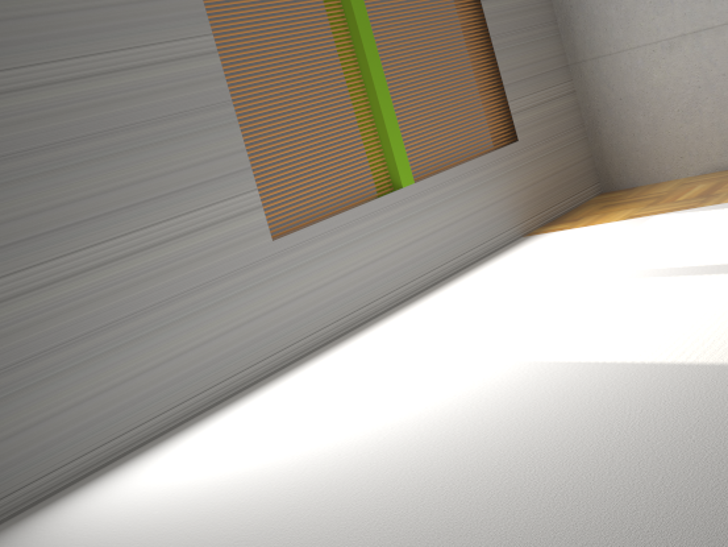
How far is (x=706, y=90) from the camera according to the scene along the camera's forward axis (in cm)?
868

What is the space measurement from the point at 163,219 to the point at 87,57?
0.87 metres

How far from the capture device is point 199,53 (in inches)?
243

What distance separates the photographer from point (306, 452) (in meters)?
4.72

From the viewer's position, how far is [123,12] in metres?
5.80

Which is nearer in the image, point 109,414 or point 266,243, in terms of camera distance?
point 109,414

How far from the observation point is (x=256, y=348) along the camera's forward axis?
20.5 ft

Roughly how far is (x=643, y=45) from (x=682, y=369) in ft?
16.8

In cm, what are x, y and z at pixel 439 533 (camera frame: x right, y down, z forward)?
(22, 76, 351)

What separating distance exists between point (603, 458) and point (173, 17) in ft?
11.5

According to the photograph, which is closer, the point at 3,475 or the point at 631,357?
the point at 631,357

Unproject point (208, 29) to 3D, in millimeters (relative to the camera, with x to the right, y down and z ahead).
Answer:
(-835, -1310, 6239)

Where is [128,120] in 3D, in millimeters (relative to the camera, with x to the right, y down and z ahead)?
(-1152, -752, 5756)

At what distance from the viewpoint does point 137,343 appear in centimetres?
565

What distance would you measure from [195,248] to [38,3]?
1.42m

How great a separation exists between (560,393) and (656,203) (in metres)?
4.04

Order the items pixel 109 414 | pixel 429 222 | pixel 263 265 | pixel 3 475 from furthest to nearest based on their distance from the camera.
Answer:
pixel 429 222, pixel 263 265, pixel 109 414, pixel 3 475

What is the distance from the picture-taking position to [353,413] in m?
5.09

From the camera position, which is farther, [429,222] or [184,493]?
[429,222]

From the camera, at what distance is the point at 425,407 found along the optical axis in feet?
15.9

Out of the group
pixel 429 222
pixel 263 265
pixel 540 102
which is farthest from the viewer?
pixel 540 102

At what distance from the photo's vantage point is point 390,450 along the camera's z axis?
14.5ft

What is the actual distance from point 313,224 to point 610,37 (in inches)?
141
